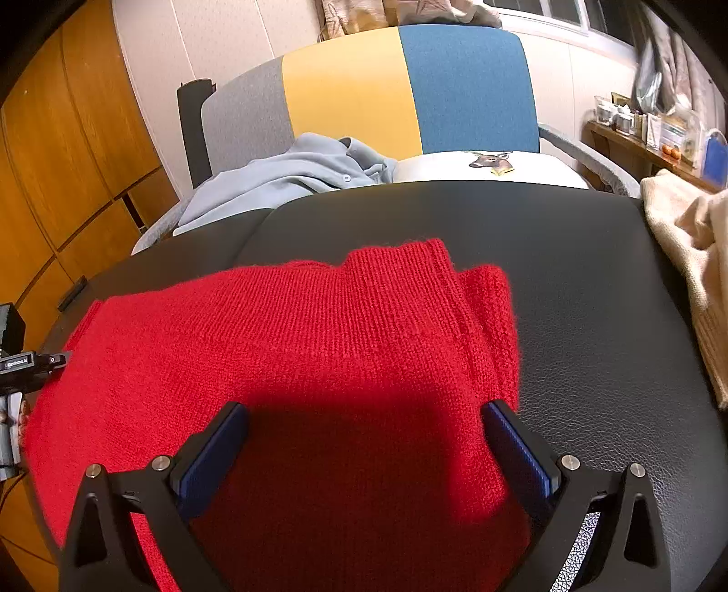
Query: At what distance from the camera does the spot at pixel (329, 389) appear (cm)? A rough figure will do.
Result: About 13 centimetres from the camera.
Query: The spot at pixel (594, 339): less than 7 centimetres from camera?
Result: No.
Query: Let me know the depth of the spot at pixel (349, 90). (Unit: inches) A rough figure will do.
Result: 24 inches from the camera.
